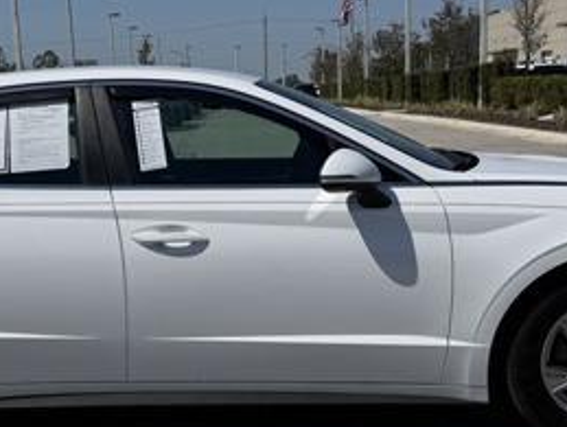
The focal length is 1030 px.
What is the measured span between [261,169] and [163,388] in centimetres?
94

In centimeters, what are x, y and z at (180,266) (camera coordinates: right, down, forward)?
(-39, 20, 388)

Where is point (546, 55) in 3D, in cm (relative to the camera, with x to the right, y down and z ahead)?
(1704, -1027, 6970)

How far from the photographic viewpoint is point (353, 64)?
3020 inches

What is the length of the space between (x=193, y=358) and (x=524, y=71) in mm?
35530

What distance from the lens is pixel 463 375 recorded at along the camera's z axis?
4.01 metres

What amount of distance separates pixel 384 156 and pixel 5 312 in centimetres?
158

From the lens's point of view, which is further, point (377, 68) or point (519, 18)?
point (377, 68)

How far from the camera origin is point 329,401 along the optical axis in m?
4.08

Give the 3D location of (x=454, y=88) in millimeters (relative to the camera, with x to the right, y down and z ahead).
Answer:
(6441, -4737, 40268)

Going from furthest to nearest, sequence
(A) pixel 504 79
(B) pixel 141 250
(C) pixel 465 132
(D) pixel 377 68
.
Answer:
(D) pixel 377 68 > (A) pixel 504 79 > (C) pixel 465 132 > (B) pixel 141 250

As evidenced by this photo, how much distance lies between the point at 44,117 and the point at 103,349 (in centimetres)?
96

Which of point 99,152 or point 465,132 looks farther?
point 465,132

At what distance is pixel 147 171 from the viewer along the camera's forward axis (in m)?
4.01

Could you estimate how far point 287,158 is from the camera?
4.09 meters

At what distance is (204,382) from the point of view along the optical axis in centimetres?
398

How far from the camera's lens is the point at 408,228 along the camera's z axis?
3.94m

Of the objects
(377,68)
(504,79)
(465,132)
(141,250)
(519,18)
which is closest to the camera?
(141,250)

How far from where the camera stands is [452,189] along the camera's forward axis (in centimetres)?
403

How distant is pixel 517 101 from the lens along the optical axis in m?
30.8

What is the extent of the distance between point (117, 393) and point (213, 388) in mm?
380

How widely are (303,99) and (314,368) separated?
1.10m

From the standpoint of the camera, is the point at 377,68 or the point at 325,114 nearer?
the point at 325,114
